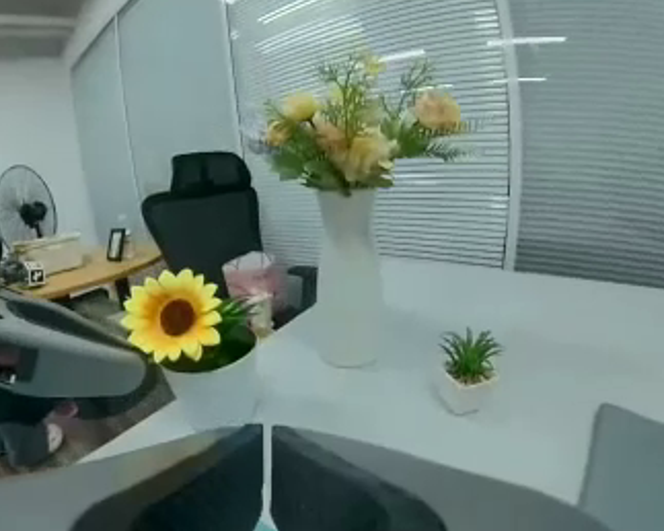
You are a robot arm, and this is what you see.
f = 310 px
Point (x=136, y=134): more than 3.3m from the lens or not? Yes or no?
no

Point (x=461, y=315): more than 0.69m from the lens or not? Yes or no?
no

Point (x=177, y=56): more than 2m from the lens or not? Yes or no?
no

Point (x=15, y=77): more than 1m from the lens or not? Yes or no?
yes

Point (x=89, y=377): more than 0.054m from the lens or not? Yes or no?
yes

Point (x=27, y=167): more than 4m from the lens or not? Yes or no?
no

